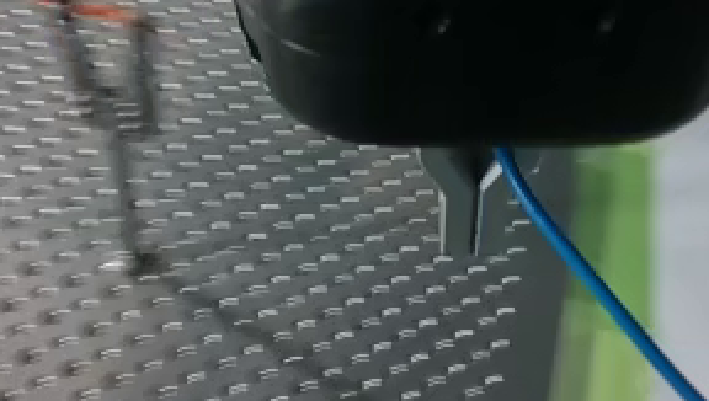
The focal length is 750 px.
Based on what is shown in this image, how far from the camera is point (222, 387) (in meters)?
0.35

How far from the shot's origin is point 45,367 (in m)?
0.35

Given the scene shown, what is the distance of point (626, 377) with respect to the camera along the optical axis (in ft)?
1.27

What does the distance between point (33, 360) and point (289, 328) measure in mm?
114

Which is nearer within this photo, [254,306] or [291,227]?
[254,306]

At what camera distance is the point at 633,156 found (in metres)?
0.47

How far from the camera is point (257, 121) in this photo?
442 mm

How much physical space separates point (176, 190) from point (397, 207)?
0.395 ft

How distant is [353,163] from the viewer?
43.6cm

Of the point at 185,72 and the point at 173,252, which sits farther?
the point at 185,72

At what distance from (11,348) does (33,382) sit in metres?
0.02

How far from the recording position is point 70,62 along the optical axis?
0.897ft

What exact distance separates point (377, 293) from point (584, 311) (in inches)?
4.58

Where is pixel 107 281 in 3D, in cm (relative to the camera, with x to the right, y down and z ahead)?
(-11.9, 3.9, 37.4)

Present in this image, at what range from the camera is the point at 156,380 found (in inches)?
13.83

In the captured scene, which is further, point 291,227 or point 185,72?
point 185,72

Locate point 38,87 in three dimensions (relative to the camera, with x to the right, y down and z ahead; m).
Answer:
(-0.175, -0.063, 0.433)

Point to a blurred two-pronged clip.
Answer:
[89,11]
